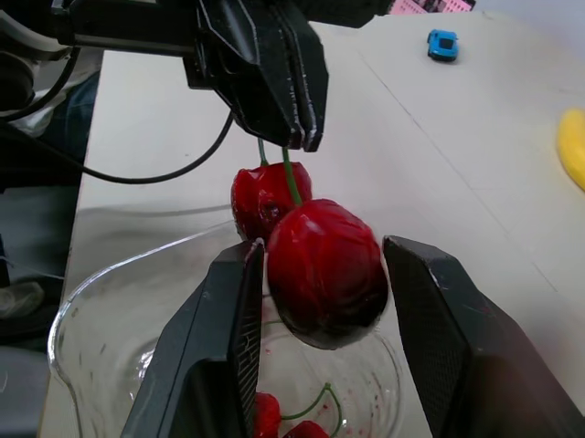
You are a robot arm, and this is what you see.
the depth at the spot at pixel x=326, y=370?
0.24 m
What depth would a depth sensor at the camera report for the spot at pixel x=216, y=272?
0.08 m
Tell me the distance from the camera to the spot at pixel x=287, y=32.
0.09 m
Quick one: the spot at pixel x=19, y=109 or the spot at pixel x=374, y=58, which is farther out from the camera?
The spot at pixel x=374, y=58
Quick one: depth of the spot at pixel x=465, y=286?
0.07 m
What's the camera's distance to the spot at pixel x=497, y=209?
0.35 m
